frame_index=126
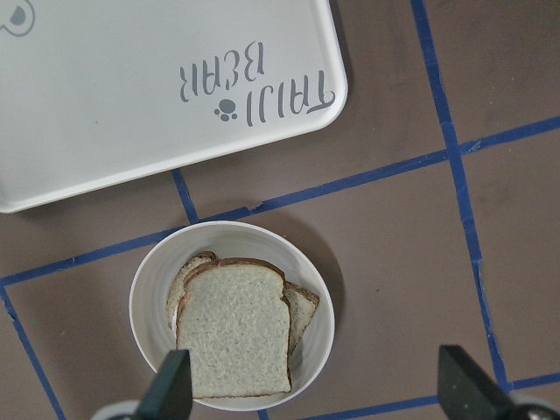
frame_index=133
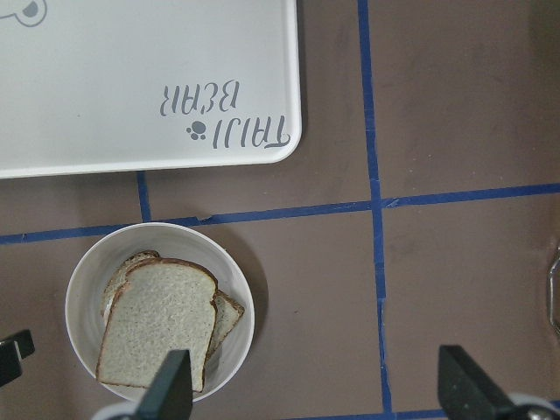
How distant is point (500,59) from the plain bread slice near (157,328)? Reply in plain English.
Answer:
Somewhere around 43.4 centimeters.
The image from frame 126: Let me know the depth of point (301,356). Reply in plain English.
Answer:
Looks like 40.9 centimeters.
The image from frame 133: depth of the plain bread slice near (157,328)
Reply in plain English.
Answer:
Roughly 40.7 centimeters.
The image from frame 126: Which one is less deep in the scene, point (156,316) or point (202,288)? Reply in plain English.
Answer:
Looks like point (202,288).
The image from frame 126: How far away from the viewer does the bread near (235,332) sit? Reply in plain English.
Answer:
Depth: 37.2 centimeters.
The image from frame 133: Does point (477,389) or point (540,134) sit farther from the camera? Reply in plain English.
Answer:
Point (540,134), I'd say.
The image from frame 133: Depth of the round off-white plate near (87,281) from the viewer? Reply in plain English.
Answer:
It's roughly 43.3 centimeters from the lens.
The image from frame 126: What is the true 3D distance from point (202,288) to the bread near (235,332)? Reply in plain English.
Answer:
Close to 5.4 centimeters.
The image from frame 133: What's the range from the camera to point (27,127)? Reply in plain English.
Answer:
It's about 43.0 centimeters away.
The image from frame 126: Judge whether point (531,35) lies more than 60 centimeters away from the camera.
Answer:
no
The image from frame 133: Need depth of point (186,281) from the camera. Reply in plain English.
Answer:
I'd say 40.5 centimeters.
